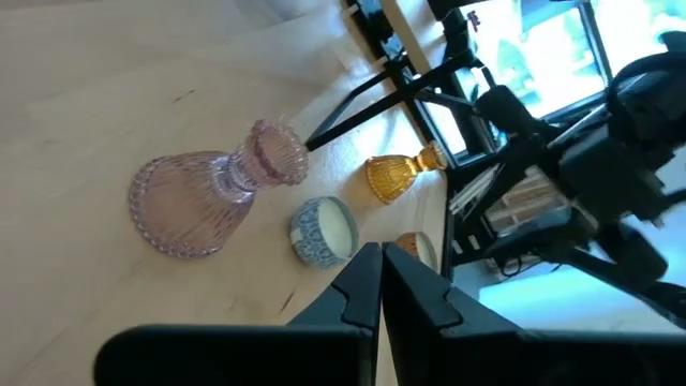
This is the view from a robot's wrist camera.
Am I, at my fingertips, closer than 12 centimetres to the blue-patterned candle holder seen at column 325, row 236?
A. No
B. Yes
Answer: A. No
